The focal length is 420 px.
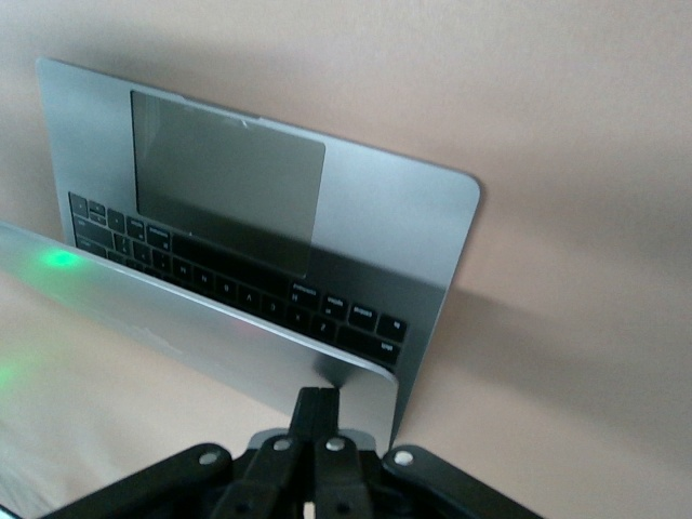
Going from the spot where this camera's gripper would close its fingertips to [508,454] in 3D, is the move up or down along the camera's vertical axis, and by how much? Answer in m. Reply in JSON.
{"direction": "down", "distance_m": 0.065}

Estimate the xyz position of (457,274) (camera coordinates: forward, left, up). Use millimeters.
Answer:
(234, -61, -7)

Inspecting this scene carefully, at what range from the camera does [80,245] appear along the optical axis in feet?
1.100

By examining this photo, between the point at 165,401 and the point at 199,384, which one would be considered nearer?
the point at 199,384

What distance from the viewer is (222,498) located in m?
0.089

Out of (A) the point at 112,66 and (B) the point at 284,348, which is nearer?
(B) the point at 284,348

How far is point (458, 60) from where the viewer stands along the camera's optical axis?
0.193 meters

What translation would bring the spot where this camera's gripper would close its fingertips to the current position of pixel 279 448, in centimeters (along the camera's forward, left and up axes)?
(-4.9, 0.8, 0.8)

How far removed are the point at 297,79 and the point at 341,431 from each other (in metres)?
0.179

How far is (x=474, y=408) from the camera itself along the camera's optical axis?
0.868ft

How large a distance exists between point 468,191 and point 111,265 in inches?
6.82

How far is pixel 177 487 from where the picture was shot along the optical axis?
0.098 metres

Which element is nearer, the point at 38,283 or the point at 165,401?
the point at 38,283

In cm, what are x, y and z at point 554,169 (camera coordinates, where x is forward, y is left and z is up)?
(19.6, -9.7, 4.3)

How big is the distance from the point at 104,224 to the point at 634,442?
0.378m

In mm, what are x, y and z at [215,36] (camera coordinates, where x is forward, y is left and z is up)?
(232, 74, 126)

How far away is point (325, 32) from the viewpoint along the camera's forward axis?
0.688ft

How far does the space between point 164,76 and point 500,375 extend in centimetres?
27.2

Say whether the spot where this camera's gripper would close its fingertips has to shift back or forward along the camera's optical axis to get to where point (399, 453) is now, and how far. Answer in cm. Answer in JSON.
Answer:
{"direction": "back", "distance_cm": 5.3}

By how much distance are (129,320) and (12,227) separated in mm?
74

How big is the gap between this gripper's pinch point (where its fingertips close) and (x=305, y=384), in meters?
0.018

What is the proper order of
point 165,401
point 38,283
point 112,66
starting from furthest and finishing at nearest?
point 165,401 > point 112,66 > point 38,283

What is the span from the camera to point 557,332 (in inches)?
8.89

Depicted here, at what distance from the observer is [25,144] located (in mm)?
322

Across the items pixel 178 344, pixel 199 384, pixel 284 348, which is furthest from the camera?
pixel 199 384

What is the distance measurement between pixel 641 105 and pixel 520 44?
2.24 inches

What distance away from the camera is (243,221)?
26.5 centimetres
